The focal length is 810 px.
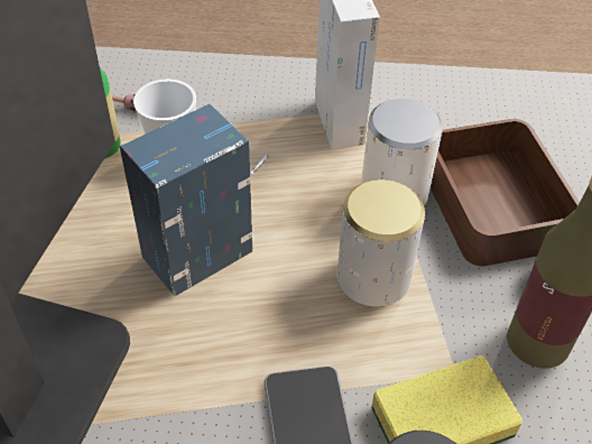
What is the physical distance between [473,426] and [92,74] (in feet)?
1.497

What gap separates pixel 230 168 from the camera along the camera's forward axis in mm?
725

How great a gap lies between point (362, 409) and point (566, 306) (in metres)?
0.198

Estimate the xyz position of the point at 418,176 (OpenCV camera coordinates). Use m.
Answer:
(0.124, -0.046, 0.822)

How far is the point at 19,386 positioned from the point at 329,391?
0.874 feet

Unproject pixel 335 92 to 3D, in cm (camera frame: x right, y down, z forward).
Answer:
(4.3, -13.9, 87.2)

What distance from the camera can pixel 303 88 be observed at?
1008mm

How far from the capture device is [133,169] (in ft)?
2.318

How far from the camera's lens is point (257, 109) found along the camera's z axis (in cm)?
98.1

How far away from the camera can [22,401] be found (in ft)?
2.259

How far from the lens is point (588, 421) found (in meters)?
0.720

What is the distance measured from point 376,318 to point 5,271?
344 millimetres

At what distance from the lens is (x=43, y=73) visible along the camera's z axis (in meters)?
0.649

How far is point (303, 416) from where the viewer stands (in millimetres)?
708

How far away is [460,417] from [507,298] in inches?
6.44

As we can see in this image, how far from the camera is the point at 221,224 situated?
0.770m

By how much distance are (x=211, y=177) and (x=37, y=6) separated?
20.1cm

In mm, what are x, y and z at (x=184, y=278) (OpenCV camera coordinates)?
(-109, 55, 788)
